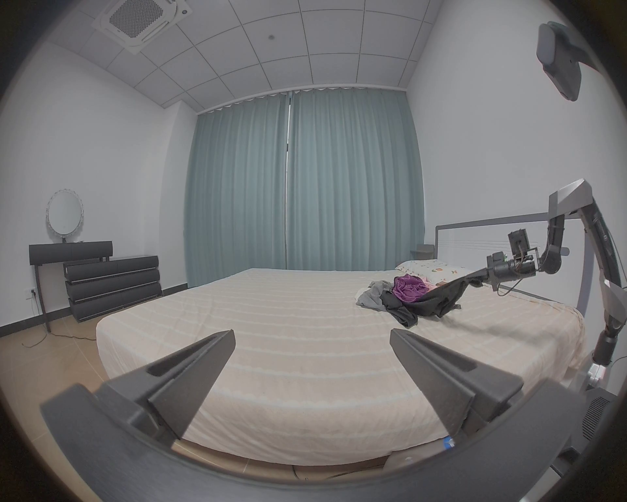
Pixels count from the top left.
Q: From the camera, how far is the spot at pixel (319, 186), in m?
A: about 1.936 meters
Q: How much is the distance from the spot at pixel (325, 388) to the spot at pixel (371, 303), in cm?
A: about 46.8 centimeters
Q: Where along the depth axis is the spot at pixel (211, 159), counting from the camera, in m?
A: about 2.083 meters
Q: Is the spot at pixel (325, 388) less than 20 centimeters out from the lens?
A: nope
